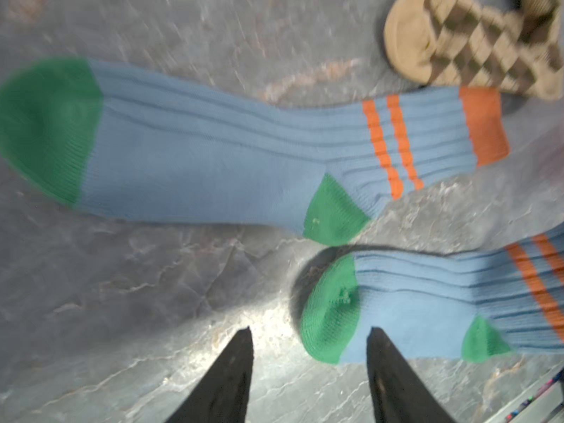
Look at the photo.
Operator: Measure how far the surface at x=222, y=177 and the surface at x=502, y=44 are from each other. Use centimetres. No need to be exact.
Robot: 25 centimetres
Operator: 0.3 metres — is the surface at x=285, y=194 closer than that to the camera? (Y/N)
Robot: Y
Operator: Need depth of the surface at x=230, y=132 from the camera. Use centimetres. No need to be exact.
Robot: 15 centimetres
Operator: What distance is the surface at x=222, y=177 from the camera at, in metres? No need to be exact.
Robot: 0.15 metres
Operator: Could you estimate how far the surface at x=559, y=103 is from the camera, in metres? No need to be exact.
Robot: 0.22 metres
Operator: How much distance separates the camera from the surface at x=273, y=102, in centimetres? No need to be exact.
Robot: 15 centimetres
